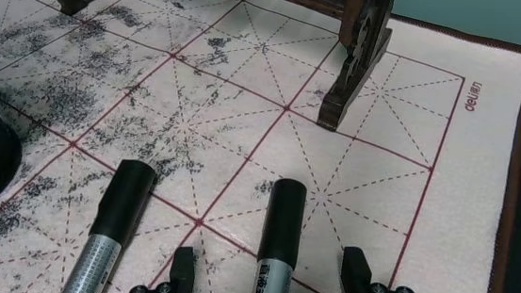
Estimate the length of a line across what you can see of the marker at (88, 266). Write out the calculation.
Real size: about 1.6 cm
Edge pixels: (76, 261), (109, 276)
Apparent size = sqrt((109 - 76)^2 + (276 - 261)^2) = 36 px
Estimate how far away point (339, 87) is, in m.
0.228
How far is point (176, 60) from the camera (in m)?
0.282
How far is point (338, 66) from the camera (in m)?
0.280
